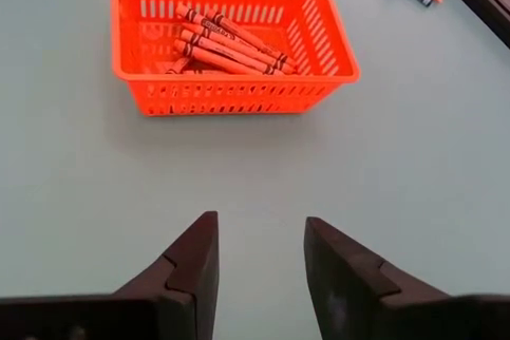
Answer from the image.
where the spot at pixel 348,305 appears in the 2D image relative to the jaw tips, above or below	below
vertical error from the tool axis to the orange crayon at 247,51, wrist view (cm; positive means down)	-5.1
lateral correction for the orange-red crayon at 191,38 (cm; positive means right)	-4.0
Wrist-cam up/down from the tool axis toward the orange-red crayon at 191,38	up
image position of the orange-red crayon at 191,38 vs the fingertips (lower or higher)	higher
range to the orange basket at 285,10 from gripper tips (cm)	23.2
